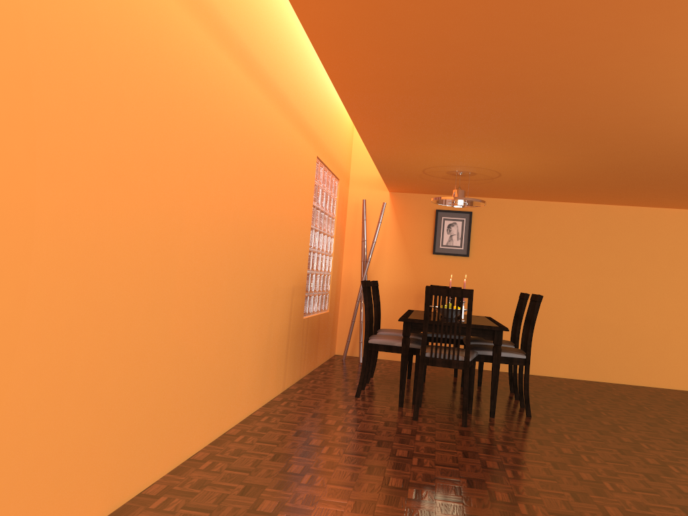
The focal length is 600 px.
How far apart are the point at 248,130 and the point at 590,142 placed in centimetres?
199

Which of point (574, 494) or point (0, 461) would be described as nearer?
point (0, 461)

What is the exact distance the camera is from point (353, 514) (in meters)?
2.06

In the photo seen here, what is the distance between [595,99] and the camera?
8.93ft

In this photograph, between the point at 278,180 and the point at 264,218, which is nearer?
the point at 264,218

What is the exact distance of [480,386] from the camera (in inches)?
193

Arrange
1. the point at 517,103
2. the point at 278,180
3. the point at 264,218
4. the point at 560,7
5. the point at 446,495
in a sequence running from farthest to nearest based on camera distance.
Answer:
the point at 278,180 > the point at 264,218 > the point at 517,103 > the point at 446,495 > the point at 560,7

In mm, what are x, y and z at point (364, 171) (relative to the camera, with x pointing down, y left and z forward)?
(-896, -213, 6182)

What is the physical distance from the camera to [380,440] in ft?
9.95

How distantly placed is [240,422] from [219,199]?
4.09 ft

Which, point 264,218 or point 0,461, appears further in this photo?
point 264,218

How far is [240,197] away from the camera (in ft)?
9.54

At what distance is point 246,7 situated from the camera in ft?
9.16

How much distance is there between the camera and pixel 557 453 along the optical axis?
3.05 m

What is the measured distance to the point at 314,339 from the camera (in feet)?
16.3

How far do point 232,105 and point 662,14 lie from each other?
1.72 meters

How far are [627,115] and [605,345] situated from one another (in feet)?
11.2

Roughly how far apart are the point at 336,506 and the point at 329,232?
3.43 metres

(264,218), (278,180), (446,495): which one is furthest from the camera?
(278,180)

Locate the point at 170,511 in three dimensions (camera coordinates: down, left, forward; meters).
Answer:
(0.84, 0.57, 1.96)

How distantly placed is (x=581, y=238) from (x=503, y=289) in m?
0.90

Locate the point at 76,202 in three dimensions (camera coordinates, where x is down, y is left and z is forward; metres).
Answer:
(-0.15, 0.72, 1.61)

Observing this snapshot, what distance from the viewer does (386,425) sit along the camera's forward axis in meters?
3.35
